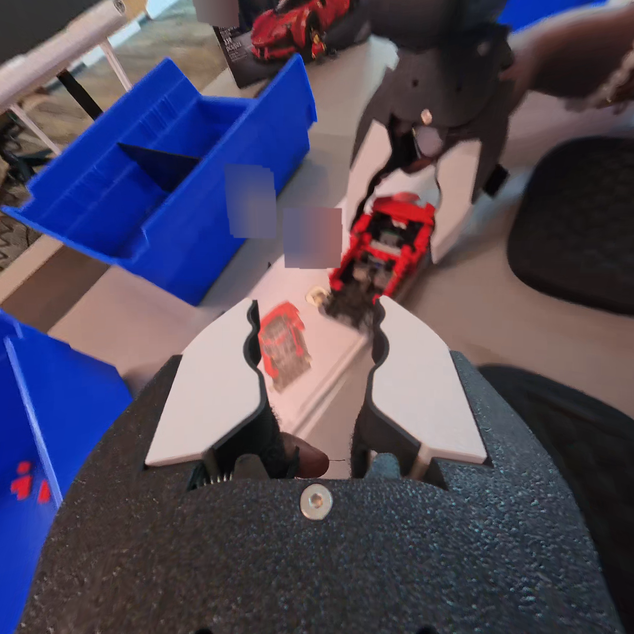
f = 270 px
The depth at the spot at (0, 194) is 80.7 inches.
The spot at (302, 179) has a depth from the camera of 13.9 inches.
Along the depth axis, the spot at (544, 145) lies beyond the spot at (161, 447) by 8.9 inches.
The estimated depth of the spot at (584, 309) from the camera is 8.2 inches.
